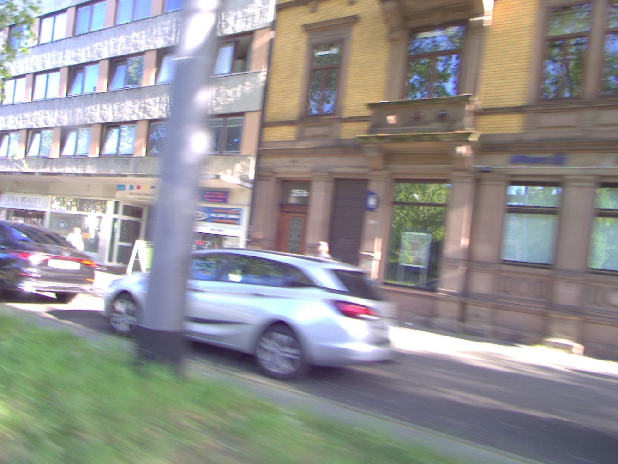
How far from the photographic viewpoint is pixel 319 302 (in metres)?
5.26

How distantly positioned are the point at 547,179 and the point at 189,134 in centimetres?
1005

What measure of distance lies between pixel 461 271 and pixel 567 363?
3228 millimetres

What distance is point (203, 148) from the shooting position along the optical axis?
175 inches

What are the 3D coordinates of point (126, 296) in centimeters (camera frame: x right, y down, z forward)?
(-270, 92, 648)

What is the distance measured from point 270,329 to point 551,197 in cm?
930

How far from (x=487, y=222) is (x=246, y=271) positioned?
7.92m

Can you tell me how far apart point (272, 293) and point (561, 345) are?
845cm

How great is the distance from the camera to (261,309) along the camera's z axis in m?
5.46

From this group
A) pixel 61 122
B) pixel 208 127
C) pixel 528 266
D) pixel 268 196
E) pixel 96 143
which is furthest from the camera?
pixel 61 122

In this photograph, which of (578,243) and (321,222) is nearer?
(578,243)

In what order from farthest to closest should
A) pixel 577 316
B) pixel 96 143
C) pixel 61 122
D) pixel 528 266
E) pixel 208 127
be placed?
1. pixel 61 122
2. pixel 96 143
3. pixel 528 266
4. pixel 577 316
5. pixel 208 127

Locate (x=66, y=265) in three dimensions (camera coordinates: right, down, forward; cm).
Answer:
(-452, 60, 809)

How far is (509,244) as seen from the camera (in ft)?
40.4

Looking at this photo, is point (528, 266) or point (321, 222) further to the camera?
point (321, 222)

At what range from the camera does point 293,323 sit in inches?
206

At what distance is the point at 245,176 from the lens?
50.9 feet

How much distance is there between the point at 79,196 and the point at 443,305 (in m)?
16.2

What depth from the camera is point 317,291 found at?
536 cm

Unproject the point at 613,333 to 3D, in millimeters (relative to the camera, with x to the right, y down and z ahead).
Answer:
(6815, 2215, 10791)

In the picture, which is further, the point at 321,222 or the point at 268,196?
the point at 268,196

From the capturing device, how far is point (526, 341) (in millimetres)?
11456

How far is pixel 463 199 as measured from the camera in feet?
40.1
